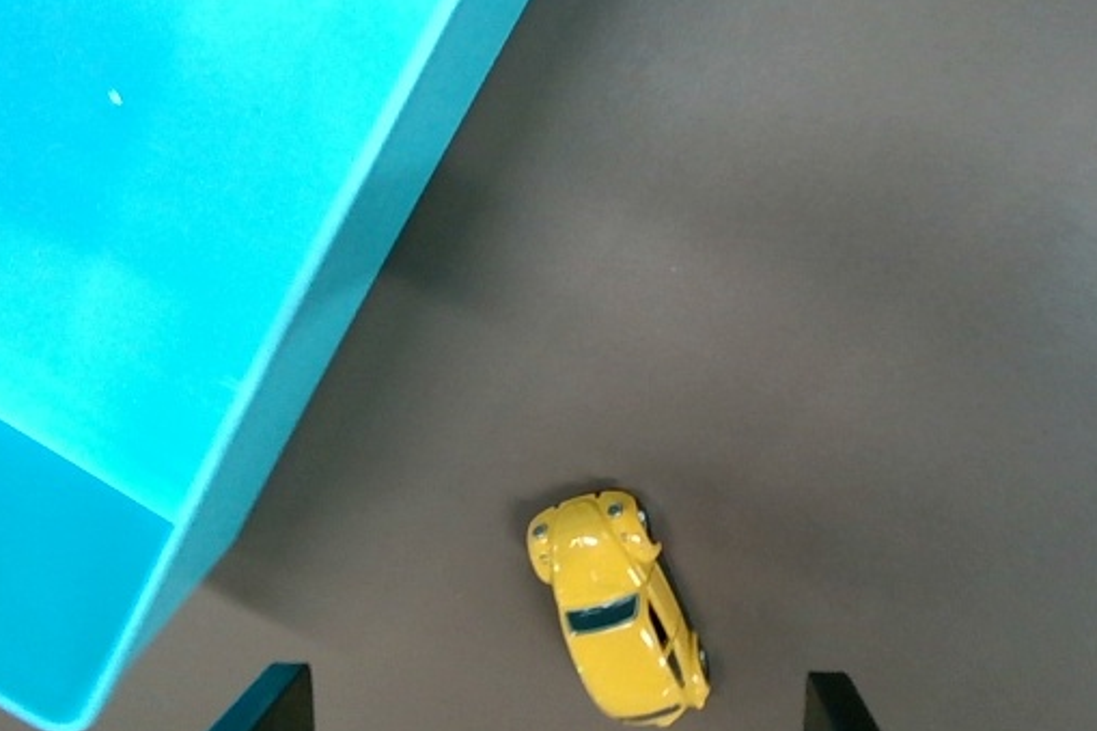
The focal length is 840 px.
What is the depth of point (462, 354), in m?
0.316
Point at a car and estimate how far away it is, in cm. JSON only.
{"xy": [636, 650], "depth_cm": 31.6}
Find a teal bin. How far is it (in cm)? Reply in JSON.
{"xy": [171, 67], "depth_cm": 28.9}
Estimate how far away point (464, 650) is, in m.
0.367
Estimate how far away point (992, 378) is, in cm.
29.4
